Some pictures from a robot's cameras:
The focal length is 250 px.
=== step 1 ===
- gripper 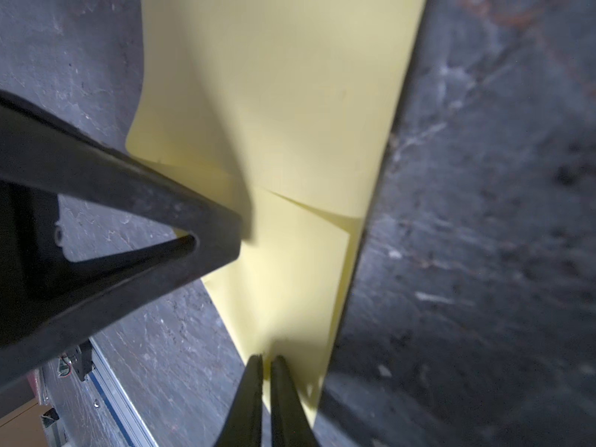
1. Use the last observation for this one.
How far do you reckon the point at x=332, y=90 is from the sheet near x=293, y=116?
11 mm
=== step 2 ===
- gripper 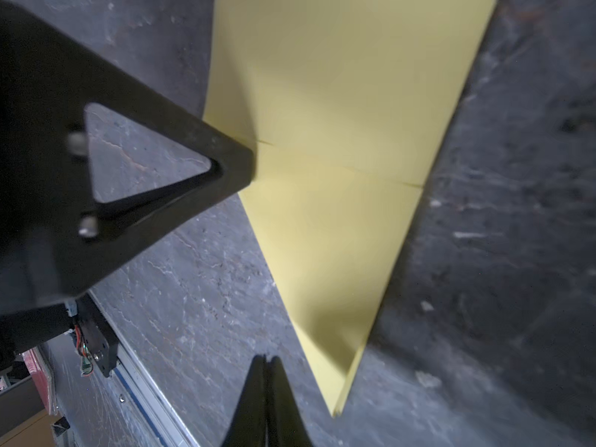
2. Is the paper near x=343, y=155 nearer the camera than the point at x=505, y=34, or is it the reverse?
The point at x=505, y=34
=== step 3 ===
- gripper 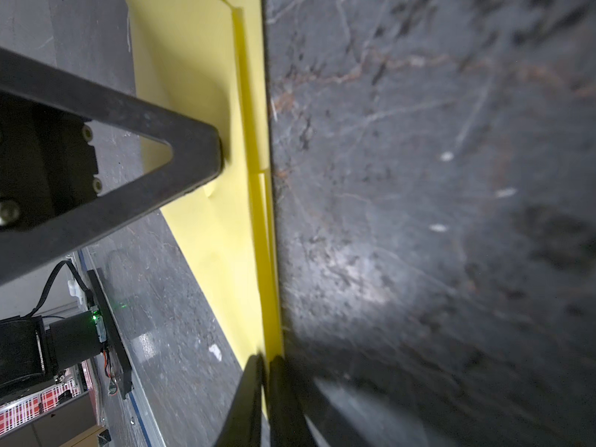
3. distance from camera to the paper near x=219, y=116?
88 mm
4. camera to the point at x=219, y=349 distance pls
126 mm
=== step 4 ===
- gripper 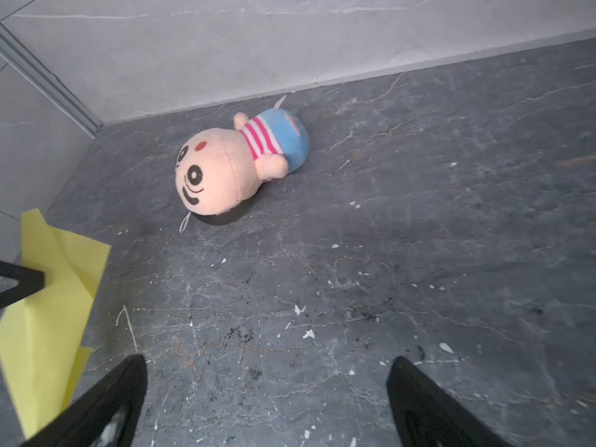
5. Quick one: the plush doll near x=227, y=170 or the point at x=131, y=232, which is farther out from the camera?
The point at x=131, y=232
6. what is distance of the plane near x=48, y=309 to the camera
207 mm
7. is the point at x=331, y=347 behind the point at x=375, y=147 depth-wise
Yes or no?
No
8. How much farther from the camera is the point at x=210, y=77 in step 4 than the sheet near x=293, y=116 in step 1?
400 mm
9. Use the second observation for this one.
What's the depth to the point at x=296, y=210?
107 mm
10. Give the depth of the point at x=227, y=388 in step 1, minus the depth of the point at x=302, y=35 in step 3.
51 mm
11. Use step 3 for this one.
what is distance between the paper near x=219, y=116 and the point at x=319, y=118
41 mm
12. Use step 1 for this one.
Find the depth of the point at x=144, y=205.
61 mm
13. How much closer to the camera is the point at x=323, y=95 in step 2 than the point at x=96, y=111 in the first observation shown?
31 mm
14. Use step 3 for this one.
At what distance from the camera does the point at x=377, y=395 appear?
70 mm
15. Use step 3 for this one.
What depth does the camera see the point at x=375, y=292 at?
66 mm
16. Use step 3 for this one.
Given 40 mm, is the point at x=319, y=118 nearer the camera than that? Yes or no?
No
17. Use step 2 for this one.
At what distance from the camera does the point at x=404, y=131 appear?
82 mm
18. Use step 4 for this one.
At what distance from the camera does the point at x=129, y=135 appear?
522 mm
